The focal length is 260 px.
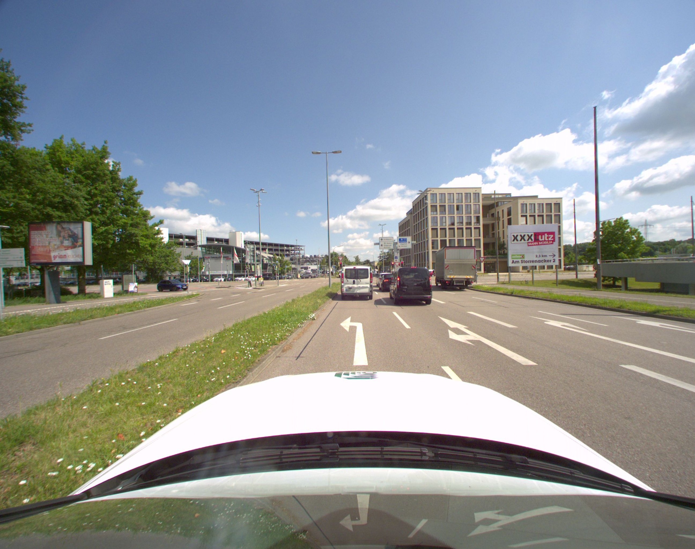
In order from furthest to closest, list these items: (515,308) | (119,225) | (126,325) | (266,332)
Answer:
(119,225), (515,308), (126,325), (266,332)

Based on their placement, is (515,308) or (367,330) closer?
(367,330)

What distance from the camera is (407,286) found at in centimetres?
1223

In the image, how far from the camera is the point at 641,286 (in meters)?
31.9

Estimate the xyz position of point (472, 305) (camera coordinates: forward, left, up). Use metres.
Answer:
(12.10, -5.61, -1.49)

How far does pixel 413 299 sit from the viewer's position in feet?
43.4

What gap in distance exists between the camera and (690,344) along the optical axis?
17.5 feet

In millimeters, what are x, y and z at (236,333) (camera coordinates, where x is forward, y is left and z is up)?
(6014, 2686, -1390)

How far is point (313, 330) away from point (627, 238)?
41.9 m

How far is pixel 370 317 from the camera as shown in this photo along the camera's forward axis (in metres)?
9.13

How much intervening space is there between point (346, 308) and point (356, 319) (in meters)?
2.97

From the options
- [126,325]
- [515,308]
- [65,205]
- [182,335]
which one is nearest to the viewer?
[182,335]

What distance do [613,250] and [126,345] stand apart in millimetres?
44795

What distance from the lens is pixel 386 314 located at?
9.62 meters

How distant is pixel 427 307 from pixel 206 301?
48.3ft

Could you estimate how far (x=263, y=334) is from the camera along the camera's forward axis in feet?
18.8

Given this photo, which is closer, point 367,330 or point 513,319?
point 367,330

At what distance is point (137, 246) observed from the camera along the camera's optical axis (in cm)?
2865

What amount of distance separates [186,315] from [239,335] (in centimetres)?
711

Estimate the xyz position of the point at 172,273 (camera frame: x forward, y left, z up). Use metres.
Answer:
(72.10, 49.95, 0.00)

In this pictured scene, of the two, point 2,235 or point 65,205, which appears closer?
point 2,235

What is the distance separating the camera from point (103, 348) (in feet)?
19.8

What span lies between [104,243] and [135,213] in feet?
23.3
